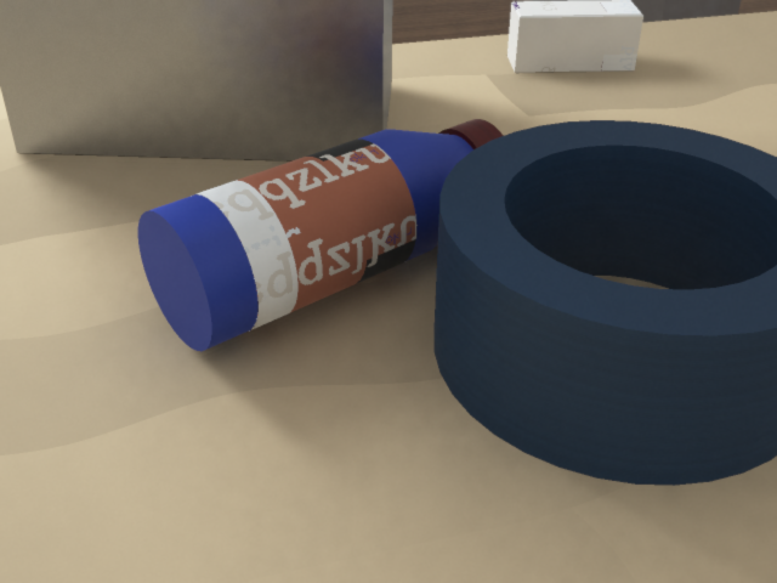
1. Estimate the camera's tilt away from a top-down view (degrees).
55 degrees
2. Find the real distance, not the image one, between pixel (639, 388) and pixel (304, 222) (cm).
10.6cm
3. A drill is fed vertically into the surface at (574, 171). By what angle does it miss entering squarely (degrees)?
90 degrees
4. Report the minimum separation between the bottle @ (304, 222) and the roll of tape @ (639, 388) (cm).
0.8cm
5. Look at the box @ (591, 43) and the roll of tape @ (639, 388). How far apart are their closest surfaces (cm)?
15.5cm
